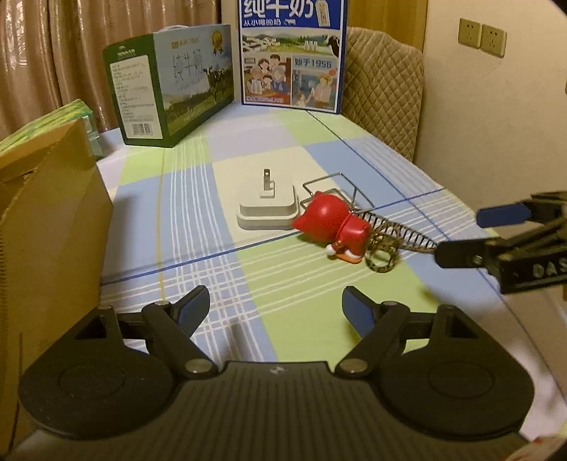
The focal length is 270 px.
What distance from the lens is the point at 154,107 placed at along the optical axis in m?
0.366

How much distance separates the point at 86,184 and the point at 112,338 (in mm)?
227

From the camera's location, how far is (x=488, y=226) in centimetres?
18.8

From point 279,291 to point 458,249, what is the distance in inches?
5.61

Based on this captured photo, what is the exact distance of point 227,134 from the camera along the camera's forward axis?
17.58 inches

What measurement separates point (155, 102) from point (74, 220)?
261 millimetres

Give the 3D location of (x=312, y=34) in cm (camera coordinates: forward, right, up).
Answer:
(42.1, 7.0, 37.4)

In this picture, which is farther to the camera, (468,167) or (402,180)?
(468,167)

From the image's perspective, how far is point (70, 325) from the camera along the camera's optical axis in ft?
0.446

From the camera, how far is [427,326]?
0.258ft

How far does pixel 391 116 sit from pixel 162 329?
2.681 feet

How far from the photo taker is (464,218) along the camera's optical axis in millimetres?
283

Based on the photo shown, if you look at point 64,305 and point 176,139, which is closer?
point 64,305

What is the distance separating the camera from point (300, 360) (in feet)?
0.564

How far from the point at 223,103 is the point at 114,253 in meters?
0.437

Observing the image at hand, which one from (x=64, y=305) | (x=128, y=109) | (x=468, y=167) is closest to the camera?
(x=64, y=305)

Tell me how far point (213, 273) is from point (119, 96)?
37.2 cm

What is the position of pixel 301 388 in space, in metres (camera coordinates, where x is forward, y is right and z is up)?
(0.052, 0.005, -0.037)

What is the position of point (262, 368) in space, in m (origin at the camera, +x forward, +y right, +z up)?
(0.059, -0.004, -0.035)

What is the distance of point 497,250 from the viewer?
0.108 metres

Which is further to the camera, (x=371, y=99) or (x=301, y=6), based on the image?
(x=371, y=99)

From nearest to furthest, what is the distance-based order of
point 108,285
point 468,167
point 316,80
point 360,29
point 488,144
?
point 108,285 → point 316,80 → point 360,29 → point 488,144 → point 468,167

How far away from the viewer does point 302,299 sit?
8.31 inches
